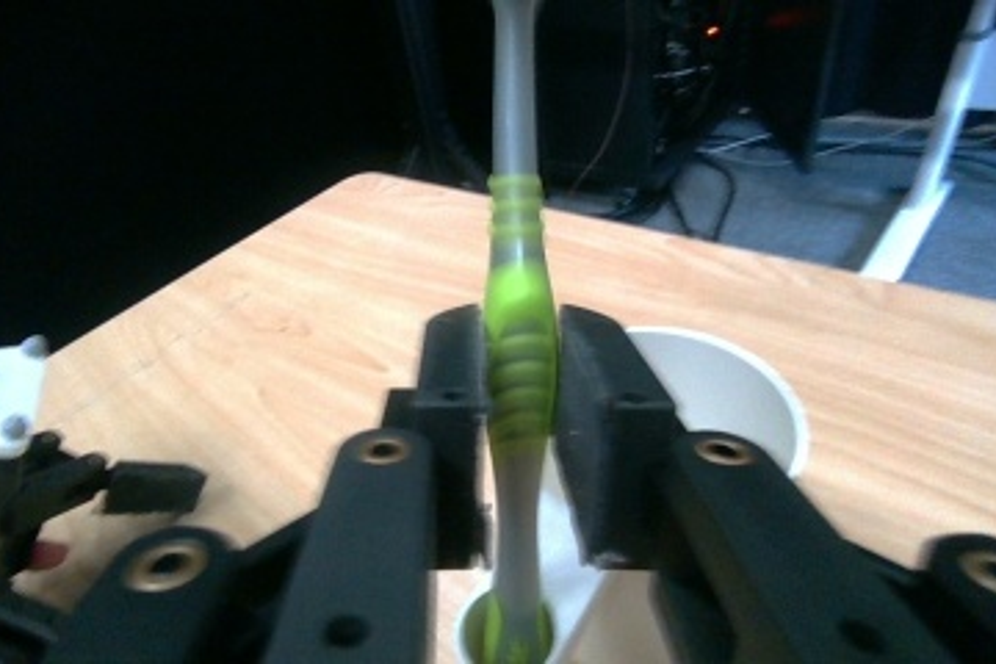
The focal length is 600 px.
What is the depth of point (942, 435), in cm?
24.9
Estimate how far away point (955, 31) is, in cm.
158.9
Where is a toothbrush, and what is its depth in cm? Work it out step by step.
Position in the image: (518, 297)
Edges: (485, 331), (554, 332)
Apparent size = √((554 − 485)² + (332 − 331)²) = 69 px
Actual size ≈ 1.1 cm
Depth = focal length × actual size / apparent size = 600 × 1.1 / 69 = 9.6 cm
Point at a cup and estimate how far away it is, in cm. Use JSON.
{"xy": [734, 397], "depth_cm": 18.0}
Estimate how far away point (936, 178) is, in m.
1.342
